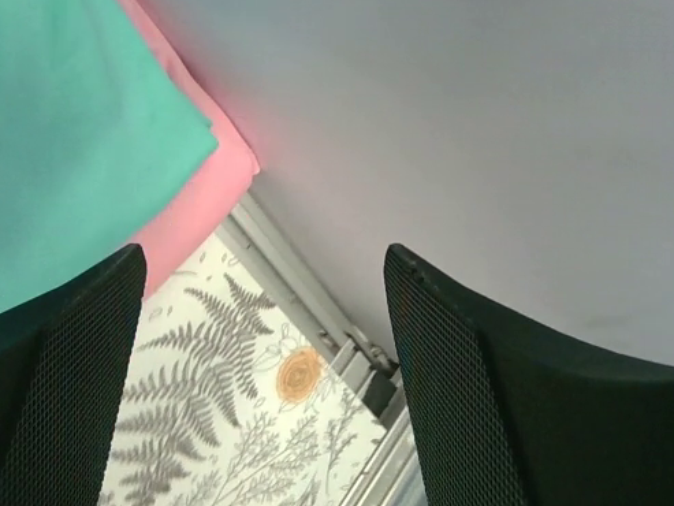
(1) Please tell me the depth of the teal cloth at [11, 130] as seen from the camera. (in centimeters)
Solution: 22.2
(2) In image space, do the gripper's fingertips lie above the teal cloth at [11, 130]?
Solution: no
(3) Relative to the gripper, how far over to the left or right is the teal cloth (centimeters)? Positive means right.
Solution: -10.6
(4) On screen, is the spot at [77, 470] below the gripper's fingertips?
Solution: yes
